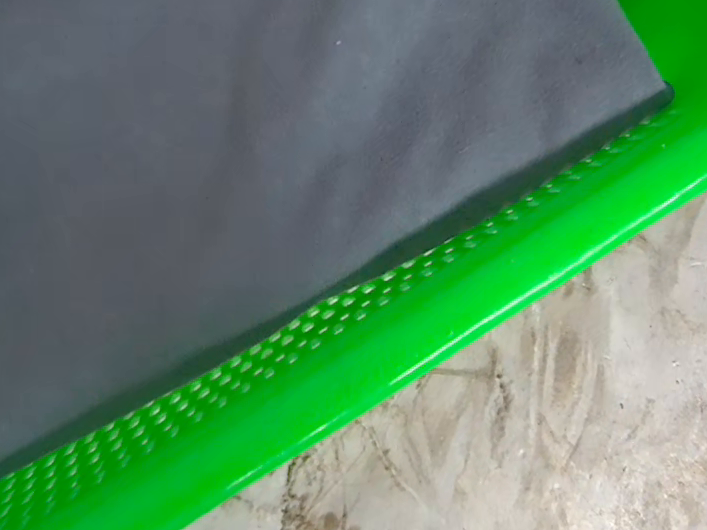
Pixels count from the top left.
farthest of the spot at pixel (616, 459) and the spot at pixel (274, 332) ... The spot at pixel (616, 459).
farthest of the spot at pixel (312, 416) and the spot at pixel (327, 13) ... The spot at pixel (327, 13).
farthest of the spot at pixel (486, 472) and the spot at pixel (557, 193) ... The spot at pixel (486, 472).
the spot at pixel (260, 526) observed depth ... 0.261 m.
